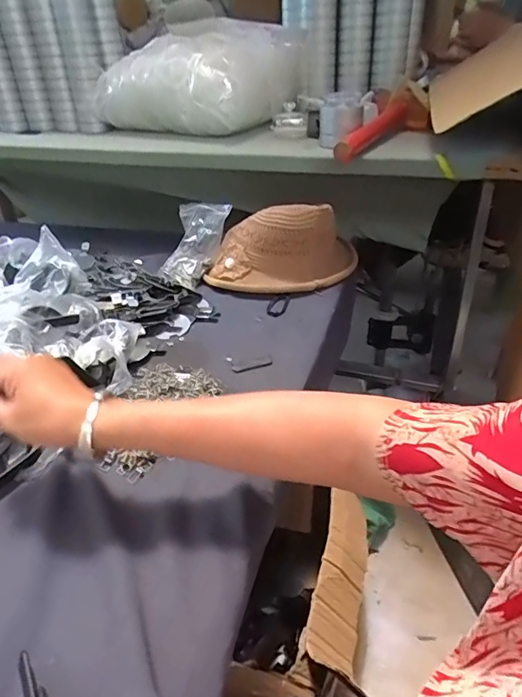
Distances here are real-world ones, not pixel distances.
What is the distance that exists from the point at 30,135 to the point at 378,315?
862 millimetres

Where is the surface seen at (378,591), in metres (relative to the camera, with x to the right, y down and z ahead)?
(0.214, 0.442, 0.856)

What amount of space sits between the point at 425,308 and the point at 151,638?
1022mm

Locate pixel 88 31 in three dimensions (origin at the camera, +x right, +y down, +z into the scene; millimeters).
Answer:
(-319, -585, 869)

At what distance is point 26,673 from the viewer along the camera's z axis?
32.3 centimetres

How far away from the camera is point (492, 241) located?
1.282 meters

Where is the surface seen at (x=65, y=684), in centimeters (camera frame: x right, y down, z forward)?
(-13.3, 22.9, 32.0)

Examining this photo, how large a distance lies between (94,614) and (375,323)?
96.0 centimetres

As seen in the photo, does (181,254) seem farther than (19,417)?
Yes

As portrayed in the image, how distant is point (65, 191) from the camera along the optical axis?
1.088 meters

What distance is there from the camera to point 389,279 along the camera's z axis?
1.631m

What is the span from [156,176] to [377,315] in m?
0.606

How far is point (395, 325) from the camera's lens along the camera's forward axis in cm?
116.3

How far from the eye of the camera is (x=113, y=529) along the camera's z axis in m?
0.412

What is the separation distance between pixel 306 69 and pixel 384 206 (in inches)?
11.19

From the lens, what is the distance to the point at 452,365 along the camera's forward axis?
112.8 cm

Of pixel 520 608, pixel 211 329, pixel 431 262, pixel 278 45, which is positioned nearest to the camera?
pixel 520 608

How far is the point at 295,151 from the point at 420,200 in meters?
0.217

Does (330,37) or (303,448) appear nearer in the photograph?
(303,448)

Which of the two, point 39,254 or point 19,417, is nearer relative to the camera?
point 19,417

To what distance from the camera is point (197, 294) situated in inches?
28.89

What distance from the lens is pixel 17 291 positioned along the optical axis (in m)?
0.623

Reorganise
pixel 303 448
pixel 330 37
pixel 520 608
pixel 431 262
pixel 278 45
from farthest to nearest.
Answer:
pixel 431 262 → pixel 330 37 → pixel 278 45 → pixel 303 448 → pixel 520 608
